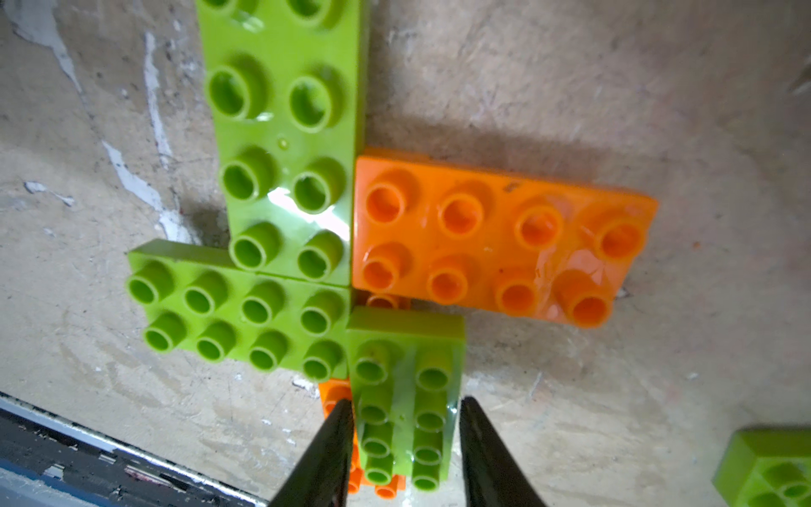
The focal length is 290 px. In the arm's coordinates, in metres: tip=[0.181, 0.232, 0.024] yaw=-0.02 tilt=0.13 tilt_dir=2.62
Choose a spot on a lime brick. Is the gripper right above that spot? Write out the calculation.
Lime brick: pixel (404, 347)
Spot straight below the gripper: (405, 415)
Gap right in the picture ≈ 0.000 m
Gap up in the picture ≈ 0.032 m
Picture right, in the arm's axes = (cos(yaw), sin(yaw)) = (cos(-0.02), sin(-0.02)) = (1.000, -0.020)
Picture up, in the arm's axes = (-sin(yaw), cos(yaw)) = (0.020, 1.000)
Move = gap right × picture right + gap up × picture up = 0.000 × (1.000, -0.020) + 0.032 × (0.020, 1.000) = (0.001, 0.032) m
Target = tip + move = (0.181, 0.232) + (0.001, 0.032) = (0.182, 0.264) m
Length of the move = √(0.001² + 0.032²) = 0.032 m
Lined up (within 0.02 m)? 0.032 ≥ 0.02, so no
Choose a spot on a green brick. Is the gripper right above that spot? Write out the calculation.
Green brick: pixel (285, 51)
Spot straight below the gripper: (405, 415)
Gap right in the picture ≈ -0.024 m
Gap up in the picture ≈ 0.096 m
Picture right, in the arm's axes = (cos(yaw), sin(yaw)) = (cos(-0.02), sin(-0.02)) = (1.000, -0.020)
Picture up, in the arm's axes = (-sin(yaw), cos(yaw)) = (0.020, 1.000)
Move = gap right × picture right + gap up × picture up = -0.024 × (1.000, -0.020) + 0.096 × (0.020, 1.000) = (-0.022, 0.096) m
Target = tip + move = (0.181, 0.232) + (-0.022, 0.096) = (0.159, 0.328) m
Length of the move = √((-0.022)² + 0.096²) = 0.098 m
Lined up (within 0.02 m)? 0.098 ≥ 0.02, so no
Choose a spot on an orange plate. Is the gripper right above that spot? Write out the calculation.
Orange plate: pixel (522, 247)
Spot straight below the gripper: (405, 415)
Gap right in the picture ≈ 0.027 m
Gap up in the picture ≈ 0.060 m
Picture right, in the arm's axes = (cos(yaw), sin(yaw)) = (cos(-0.02), sin(-0.02)) = (1.000, -0.020)
Picture up, in the arm's axes = (-sin(yaw), cos(yaw)) = (0.020, 1.000)
Move = gap right × picture right + gap up × picture up = 0.027 × (1.000, -0.020) + 0.060 × (0.020, 1.000) = (0.028, 0.059) m
Target = tip + move = (0.181, 0.232) + (0.028, 0.059) = (0.209, 0.291) m
Length of the move = √(0.028² + 0.059²) = 0.065 m
Lined up (within 0.02 m)? 0.065 ≥ 0.02, so no
